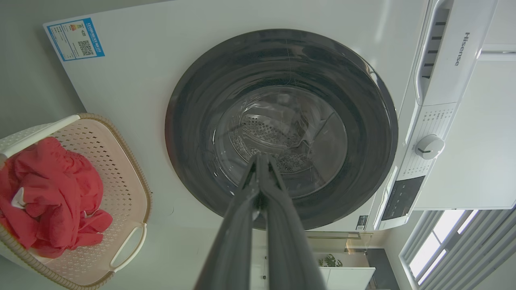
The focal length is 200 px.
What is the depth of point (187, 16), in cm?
34.0
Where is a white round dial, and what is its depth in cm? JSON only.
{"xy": [430, 145], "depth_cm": 43.5}
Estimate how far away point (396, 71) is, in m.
0.352
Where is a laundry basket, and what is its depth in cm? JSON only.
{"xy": [83, 269], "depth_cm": 39.8}
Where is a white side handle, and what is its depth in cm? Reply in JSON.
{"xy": [142, 226], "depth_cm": 47.8}
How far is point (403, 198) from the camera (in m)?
0.541
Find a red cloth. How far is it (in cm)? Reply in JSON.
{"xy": [54, 173], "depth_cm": 35.6}
